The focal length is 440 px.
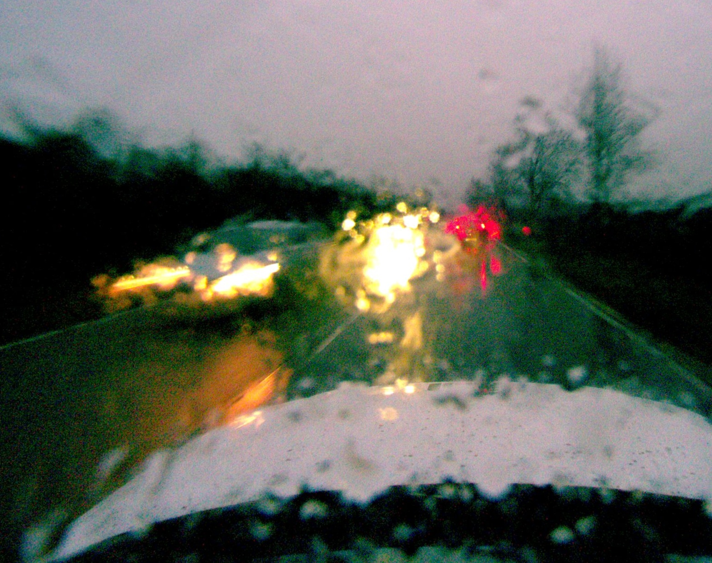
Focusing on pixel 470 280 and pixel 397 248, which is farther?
pixel 397 248

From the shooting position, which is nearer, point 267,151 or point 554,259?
point 554,259

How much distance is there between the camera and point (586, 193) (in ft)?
57.7

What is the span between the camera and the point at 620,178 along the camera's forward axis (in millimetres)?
17594

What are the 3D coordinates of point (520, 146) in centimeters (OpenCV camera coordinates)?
(1280, -1028, 3199)

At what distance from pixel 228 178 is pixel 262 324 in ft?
54.0

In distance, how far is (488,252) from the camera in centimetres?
1826

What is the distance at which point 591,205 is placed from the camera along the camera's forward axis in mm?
17449

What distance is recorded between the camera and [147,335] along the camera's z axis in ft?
22.3

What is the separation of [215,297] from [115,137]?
9.82m

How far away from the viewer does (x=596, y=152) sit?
16.6 m

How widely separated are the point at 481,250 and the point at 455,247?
1153 mm

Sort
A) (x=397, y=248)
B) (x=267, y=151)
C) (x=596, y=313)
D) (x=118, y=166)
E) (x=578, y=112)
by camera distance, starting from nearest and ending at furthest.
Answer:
(x=596, y=313) < (x=118, y=166) < (x=578, y=112) < (x=397, y=248) < (x=267, y=151)

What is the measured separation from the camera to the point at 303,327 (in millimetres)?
6819

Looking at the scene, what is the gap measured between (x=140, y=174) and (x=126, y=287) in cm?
495

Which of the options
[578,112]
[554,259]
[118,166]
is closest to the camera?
[554,259]

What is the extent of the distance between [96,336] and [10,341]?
0.85 m

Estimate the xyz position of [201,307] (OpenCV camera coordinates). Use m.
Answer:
(-2.21, 0.32, 7.50)

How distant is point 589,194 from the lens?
1866 centimetres

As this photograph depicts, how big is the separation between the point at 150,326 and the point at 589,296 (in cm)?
722

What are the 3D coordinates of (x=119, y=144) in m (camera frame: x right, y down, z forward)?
(-7.39, -4.47, 15.94)

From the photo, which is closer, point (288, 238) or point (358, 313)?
point (358, 313)

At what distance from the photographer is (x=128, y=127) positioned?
52.1 feet
